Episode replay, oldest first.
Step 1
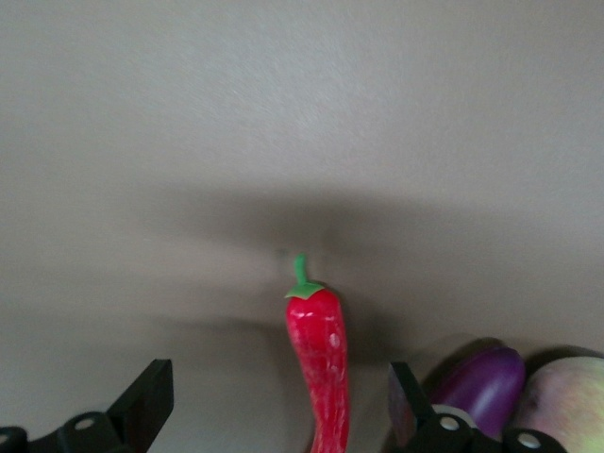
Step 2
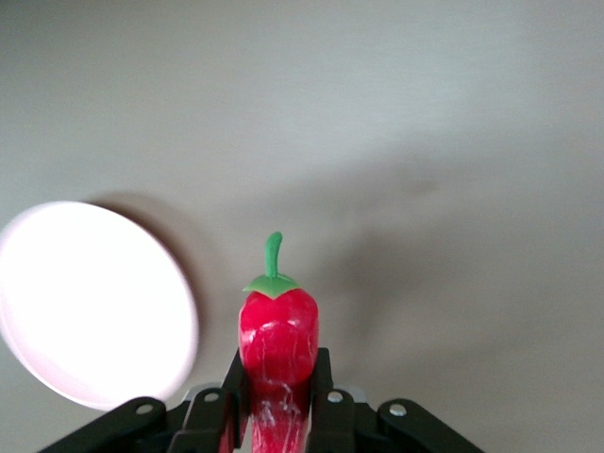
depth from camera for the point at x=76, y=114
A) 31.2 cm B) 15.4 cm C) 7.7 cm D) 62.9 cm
A
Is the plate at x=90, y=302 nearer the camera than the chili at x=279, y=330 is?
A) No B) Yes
A
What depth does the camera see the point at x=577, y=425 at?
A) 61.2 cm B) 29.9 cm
B
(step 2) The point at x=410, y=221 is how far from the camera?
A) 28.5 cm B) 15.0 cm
A
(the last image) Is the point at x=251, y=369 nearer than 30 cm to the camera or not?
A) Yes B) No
A
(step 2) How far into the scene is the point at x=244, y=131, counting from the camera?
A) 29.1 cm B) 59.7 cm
A
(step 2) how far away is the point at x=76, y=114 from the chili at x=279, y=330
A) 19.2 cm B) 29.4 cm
B
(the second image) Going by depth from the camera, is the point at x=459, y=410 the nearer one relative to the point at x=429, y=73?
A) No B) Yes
A
